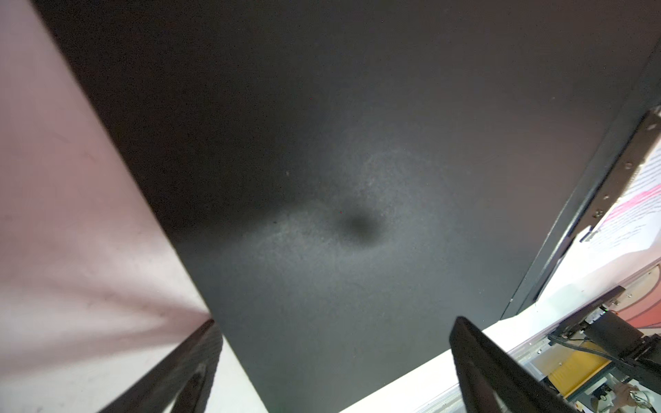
Input: what's the in-plane offset to the folder at (322, 143) from the tool tip's line
A) 0.2 cm left and 7.1 cm down
B) 0.2 cm left and 7.1 cm up
Output: B) 0.2 cm left and 7.1 cm up
Input: tcp to the folder at (322, 143) along the approach axis, how far
A) 4.6 cm
B) 1.2 cm
C) 9.0 cm
D) 2.4 cm
Output: B) 1.2 cm
